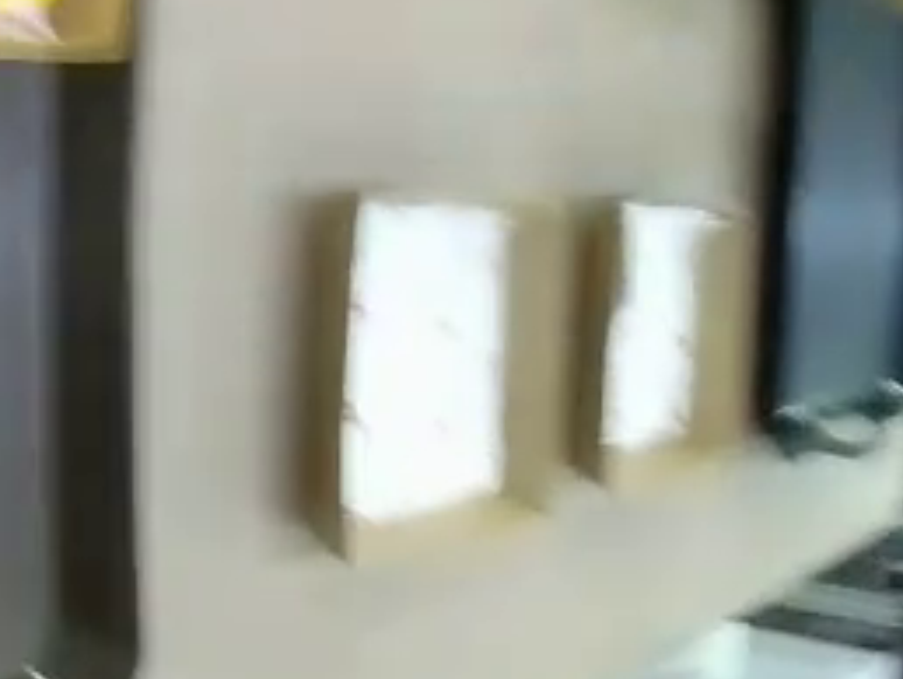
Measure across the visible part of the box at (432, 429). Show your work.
Real size ≈ 15.1 cm
Endpoints: (430, 552), (438, 202)
Size in pixels = √((438 - 430)² + (552 - 202)²) = 350 px
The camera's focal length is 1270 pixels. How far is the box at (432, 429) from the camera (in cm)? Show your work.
Distance from the camera = focal length × real size / size in pixels = 1270 × 15.1 / 350 = 54.8 cm
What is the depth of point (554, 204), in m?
0.59
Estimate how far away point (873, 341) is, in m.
0.93
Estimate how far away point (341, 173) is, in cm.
47.9
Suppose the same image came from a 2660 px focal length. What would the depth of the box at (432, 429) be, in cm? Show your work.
Distance from the camera = focal length × real size / size in pixels = 2660 × 15.1 / 350 = 114.8 cm
